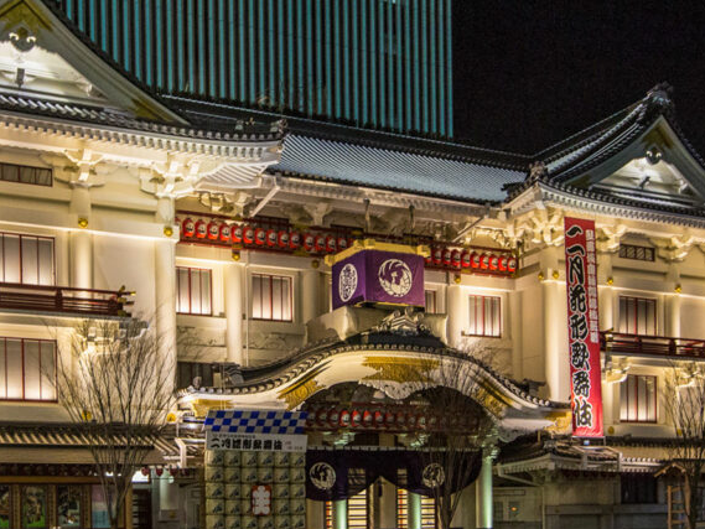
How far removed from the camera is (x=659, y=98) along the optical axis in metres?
40.5

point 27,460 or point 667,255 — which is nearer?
point 27,460

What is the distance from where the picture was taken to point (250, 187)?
3363 cm

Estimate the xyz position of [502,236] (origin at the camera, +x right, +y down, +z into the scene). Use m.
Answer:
(5.34, -1.01, 40.08)

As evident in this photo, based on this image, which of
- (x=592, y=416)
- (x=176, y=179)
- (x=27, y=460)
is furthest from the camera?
(x=592, y=416)

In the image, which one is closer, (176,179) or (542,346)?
(176,179)

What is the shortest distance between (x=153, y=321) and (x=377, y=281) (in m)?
6.96

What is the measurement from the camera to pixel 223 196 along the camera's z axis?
1355 inches

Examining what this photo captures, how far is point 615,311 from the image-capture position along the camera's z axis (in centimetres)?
4018

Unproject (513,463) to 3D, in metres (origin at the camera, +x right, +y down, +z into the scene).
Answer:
(5.33, 6.63, 37.10)

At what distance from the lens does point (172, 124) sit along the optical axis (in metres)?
30.3

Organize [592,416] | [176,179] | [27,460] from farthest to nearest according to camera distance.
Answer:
[592,416] > [176,179] > [27,460]

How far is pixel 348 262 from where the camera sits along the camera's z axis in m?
34.6

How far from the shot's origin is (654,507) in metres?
40.6

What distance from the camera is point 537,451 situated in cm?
3637

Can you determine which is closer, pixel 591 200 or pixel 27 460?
pixel 27 460

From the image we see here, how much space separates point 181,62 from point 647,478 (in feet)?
146

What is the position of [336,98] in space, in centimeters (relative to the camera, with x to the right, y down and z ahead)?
(-118, -1190, 7970)

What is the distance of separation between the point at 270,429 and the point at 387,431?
16.4 ft

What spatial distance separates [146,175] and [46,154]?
299 centimetres

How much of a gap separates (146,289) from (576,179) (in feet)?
50.4

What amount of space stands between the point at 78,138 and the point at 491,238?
1638 cm

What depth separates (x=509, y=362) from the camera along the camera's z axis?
39.9m
